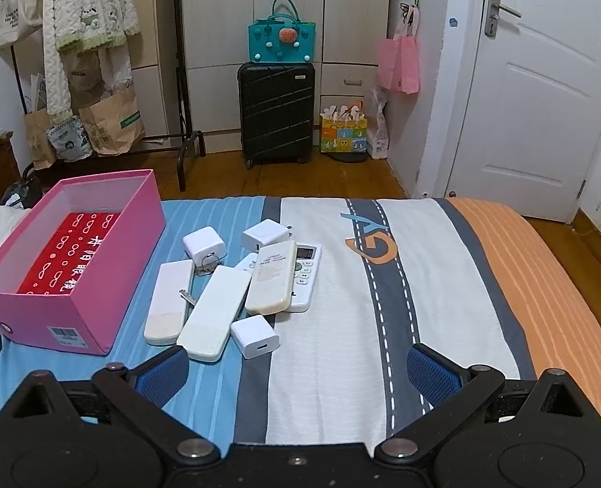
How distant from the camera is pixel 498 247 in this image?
0.484 m

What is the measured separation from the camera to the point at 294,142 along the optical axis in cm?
170.6

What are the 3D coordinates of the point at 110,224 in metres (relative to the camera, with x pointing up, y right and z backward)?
(0.037, -0.324, -0.523)

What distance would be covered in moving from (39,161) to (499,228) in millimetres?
2019

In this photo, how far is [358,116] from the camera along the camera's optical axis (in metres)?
1.782

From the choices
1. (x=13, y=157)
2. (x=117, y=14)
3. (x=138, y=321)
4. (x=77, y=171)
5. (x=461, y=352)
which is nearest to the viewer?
(x=461, y=352)

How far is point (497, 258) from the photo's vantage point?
462 mm

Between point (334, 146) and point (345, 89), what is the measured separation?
0.333m

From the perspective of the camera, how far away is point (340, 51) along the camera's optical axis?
161.0cm

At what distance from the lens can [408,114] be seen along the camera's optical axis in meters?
1.467

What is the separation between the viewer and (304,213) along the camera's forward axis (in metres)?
0.593

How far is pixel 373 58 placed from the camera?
1.648 m

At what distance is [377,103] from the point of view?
1.721m

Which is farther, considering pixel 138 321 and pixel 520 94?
pixel 520 94

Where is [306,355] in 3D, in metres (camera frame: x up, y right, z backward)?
(-0.115, 0.006, -0.343)

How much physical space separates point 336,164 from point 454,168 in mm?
651

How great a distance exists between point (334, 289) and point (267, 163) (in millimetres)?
1449

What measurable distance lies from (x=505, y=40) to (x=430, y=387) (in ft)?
4.780

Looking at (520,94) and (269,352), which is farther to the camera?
(520,94)

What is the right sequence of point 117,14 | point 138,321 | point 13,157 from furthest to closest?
1. point 117,14
2. point 13,157
3. point 138,321

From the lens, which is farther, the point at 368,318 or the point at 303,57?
the point at 303,57

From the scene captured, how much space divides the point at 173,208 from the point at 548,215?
181.6 centimetres

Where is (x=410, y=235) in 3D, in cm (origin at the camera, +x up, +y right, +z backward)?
(1.4, 16.9, -51.1)
